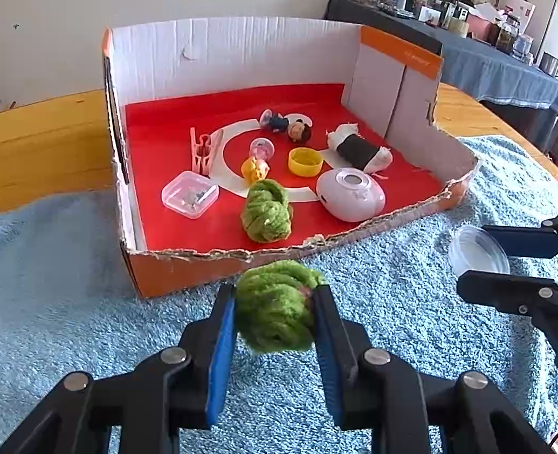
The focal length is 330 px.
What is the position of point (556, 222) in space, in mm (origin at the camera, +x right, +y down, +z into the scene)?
(164, 0, 144)

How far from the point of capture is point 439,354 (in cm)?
17.5

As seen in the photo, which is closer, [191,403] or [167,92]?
[191,403]

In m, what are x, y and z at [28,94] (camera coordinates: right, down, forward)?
(-0.948, -0.482, 0.900)

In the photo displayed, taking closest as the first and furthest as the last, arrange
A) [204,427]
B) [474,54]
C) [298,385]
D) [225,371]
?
[204,427] < [225,371] < [298,385] < [474,54]

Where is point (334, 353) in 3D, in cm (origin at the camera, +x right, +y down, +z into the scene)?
(1.5, 3.4, 8.3)

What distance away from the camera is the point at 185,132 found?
29.5cm

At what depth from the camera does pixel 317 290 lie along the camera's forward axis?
114 mm

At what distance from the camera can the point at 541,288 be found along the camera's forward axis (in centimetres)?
11.2

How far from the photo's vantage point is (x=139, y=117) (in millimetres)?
286

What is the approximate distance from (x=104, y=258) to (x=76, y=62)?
112.7 cm

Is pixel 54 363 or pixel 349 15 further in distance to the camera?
pixel 349 15

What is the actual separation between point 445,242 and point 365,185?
82mm

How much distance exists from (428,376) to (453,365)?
127mm

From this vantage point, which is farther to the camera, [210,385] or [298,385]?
[298,385]

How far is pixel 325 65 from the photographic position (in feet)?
1.114

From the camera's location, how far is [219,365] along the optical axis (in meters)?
0.083

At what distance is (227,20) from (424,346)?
1.028ft

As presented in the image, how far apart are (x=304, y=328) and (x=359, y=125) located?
0.294m

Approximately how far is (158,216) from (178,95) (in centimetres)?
14.2

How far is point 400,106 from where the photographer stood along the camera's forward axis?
0.311 meters

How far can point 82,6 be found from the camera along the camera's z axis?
782 mm

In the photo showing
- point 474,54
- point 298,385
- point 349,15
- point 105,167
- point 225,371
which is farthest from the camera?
point 349,15
